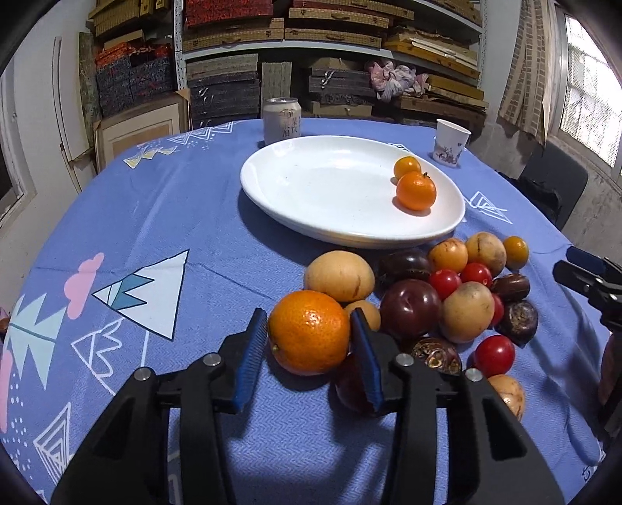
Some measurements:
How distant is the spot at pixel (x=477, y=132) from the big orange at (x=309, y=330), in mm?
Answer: 1980 millimetres
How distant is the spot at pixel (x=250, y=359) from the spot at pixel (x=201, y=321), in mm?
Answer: 87 millimetres
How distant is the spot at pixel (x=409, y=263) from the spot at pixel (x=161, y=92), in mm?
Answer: 1517 millimetres
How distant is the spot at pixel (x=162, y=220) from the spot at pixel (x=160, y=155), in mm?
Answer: 257 millimetres
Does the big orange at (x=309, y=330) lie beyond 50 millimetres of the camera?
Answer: yes
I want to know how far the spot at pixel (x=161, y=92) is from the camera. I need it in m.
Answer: 0.934 metres
